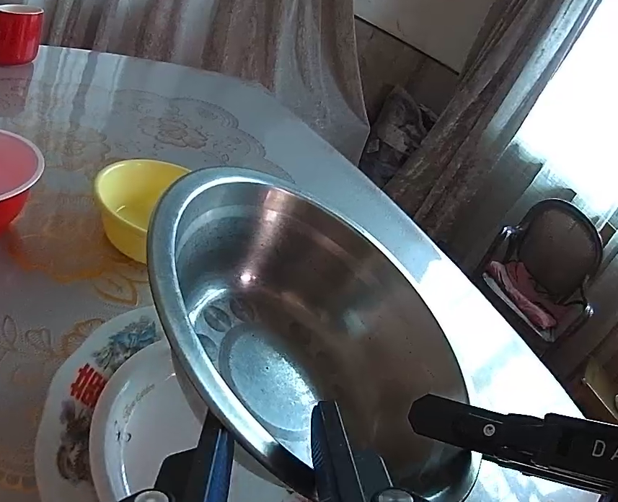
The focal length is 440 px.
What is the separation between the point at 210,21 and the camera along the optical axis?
1595mm

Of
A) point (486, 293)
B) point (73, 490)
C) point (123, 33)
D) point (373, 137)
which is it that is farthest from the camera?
point (373, 137)

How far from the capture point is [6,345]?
0.672 feet

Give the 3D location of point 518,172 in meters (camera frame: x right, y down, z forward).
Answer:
(1.132, -0.442, 2.192)

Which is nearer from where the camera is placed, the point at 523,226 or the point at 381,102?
the point at 523,226

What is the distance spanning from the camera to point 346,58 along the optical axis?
191.9 centimetres

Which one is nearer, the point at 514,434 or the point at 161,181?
the point at 514,434

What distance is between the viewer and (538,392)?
1.456 feet

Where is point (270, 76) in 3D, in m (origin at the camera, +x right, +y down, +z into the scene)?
(-0.145, -0.707, 1.695)

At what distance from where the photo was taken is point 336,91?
197.9 cm

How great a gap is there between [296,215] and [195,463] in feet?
0.460

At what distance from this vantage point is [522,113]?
6.920 ft

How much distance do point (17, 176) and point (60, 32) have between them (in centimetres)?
156.9

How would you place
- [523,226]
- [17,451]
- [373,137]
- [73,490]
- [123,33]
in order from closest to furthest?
[73,490], [17,451], [123,33], [523,226], [373,137]

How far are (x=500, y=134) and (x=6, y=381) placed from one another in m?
2.444

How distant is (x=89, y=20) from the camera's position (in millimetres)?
1431

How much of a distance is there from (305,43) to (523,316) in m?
1.463

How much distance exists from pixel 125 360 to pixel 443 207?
2393 mm

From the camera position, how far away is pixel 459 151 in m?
2.300

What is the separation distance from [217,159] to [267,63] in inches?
52.25

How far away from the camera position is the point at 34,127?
400 millimetres

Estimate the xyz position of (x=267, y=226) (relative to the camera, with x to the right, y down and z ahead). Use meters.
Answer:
(-0.019, -0.011, 0.203)

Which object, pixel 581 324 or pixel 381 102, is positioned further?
pixel 381 102
